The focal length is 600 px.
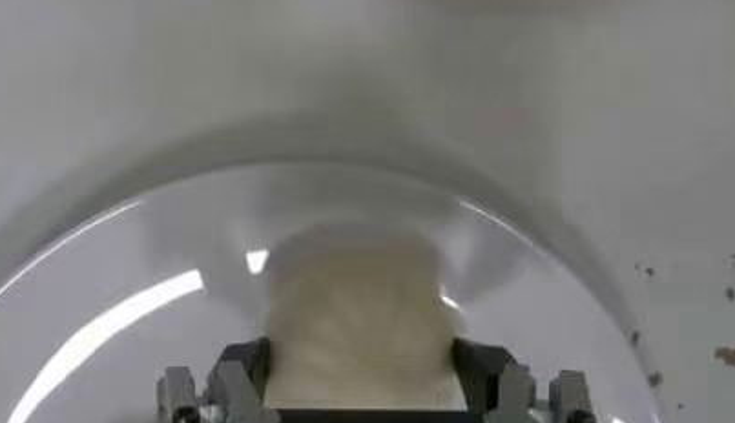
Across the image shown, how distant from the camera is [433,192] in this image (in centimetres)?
24.1

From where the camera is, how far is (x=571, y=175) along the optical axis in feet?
0.906

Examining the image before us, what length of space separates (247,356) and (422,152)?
116mm

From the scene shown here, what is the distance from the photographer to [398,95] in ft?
0.850

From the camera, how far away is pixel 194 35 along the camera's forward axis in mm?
241

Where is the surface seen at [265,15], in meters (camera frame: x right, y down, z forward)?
(-0.043, -0.082, 0.247)

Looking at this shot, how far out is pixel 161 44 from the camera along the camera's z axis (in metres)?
0.238

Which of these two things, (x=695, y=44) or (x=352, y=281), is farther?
(x=695, y=44)

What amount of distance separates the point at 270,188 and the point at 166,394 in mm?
94

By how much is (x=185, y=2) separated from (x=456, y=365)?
180 millimetres

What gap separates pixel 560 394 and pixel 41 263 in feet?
0.586

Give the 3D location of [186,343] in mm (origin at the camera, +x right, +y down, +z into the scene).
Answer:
(-71, 52, 231)

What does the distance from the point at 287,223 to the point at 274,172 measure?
0.068 feet

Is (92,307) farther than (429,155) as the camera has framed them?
No

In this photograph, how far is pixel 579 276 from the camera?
0.905 ft

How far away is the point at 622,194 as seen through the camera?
0.924ft

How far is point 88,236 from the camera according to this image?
21.2cm

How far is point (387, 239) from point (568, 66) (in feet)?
0.389

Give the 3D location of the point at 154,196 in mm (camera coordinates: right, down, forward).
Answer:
(-79, -6, 217)

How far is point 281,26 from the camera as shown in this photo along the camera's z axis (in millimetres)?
248

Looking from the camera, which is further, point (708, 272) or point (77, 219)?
point (708, 272)
